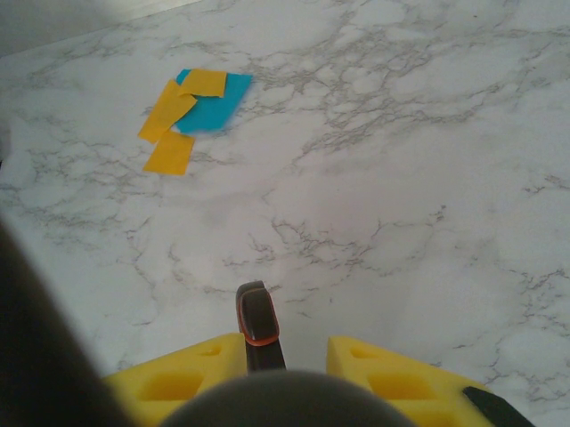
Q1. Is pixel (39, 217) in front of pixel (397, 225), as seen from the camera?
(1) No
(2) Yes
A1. 1

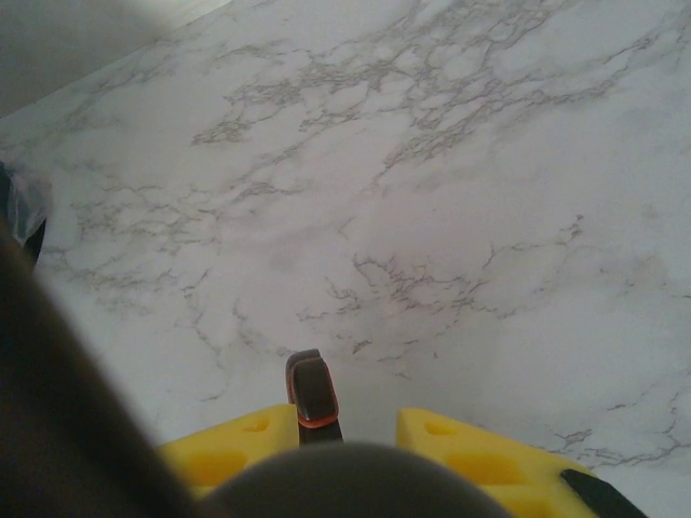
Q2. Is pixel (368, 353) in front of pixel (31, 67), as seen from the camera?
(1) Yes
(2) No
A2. 1

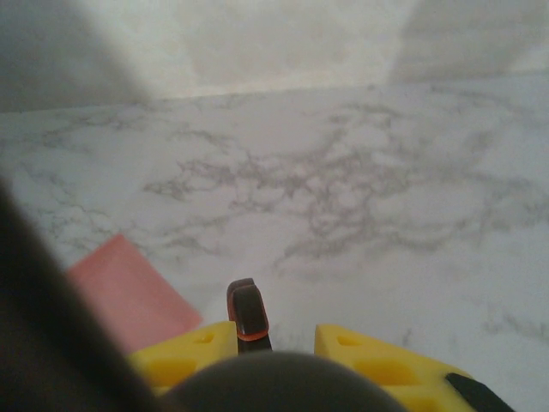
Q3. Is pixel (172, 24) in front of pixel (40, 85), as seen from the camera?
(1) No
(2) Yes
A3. 2

